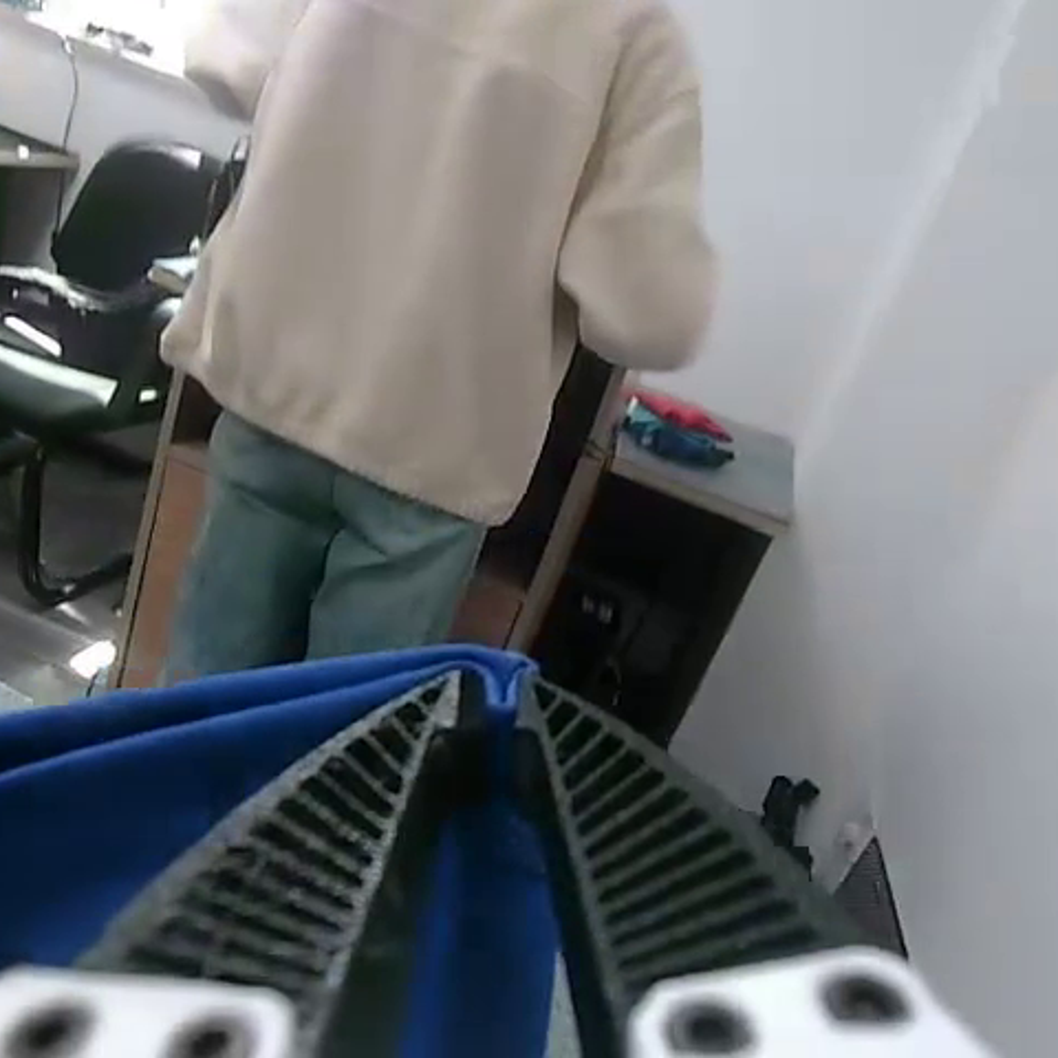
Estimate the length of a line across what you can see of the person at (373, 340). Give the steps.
Real size ≈ 60.4 cm
Endpoints: (166, 340), (702, 340)
Size in pixels = 702 − 166 = 536 px
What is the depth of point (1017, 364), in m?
1.301
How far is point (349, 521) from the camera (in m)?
1.116
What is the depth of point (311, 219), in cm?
99.8
